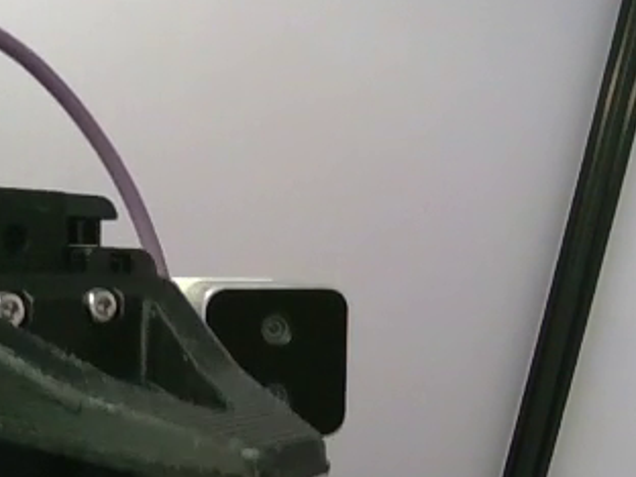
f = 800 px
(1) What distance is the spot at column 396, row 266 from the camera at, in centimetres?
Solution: 75.0 cm, roughly.
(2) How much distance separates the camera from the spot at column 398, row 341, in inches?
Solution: The spot at column 398, row 341 sits about 30.0 in away.
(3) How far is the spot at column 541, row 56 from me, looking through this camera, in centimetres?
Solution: Somewhere near 77.7 cm.
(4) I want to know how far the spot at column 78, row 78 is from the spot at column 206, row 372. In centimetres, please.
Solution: It comes to 52.3 cm.
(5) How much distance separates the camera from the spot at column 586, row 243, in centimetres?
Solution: Its depth is about 80.4 cm.
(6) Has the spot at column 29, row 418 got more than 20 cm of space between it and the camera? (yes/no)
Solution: No.
